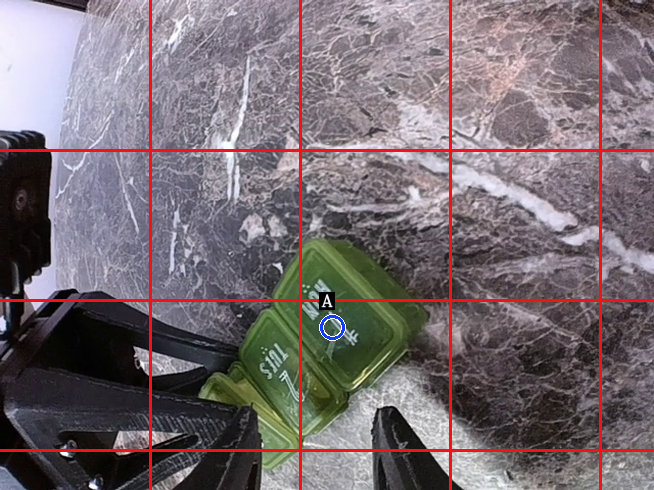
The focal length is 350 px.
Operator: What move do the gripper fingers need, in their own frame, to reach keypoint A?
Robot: 0.004 metres to the right, 0.026 metres up and 0.013 metres forward in the hand's frame.
